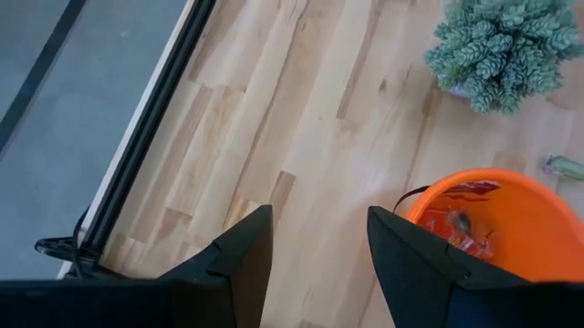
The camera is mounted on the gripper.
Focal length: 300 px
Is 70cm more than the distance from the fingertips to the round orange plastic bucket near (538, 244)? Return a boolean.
true
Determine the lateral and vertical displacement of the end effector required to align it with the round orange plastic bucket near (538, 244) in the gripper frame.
right by 23.2cm, down by 11.6cm
